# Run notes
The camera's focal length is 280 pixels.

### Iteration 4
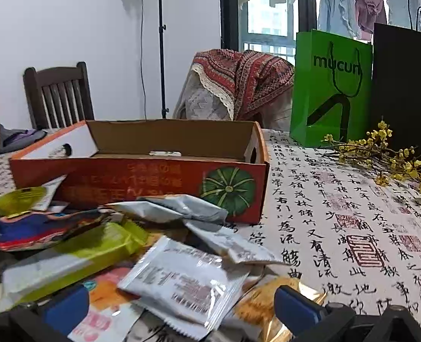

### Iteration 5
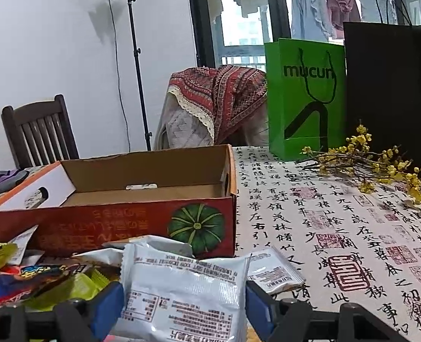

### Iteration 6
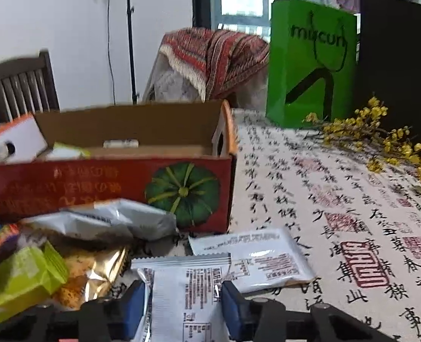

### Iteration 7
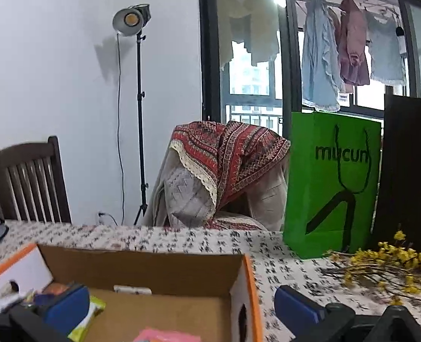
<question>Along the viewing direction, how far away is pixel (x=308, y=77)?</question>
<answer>About 2.408 metres.</answer>
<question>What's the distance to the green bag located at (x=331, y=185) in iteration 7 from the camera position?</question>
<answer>About 0.476 metres.</answer>
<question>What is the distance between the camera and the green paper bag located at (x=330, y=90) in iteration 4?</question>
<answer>About 0.571 metres.</answer>
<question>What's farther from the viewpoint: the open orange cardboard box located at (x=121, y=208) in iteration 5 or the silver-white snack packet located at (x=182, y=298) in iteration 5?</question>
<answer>The open orange cardboard box.</answer>
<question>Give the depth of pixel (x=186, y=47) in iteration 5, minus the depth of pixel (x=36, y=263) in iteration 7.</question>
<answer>1.504 metres.</answer>
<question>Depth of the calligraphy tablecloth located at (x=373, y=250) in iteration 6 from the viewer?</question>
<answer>About 0.218 metres.</answer>
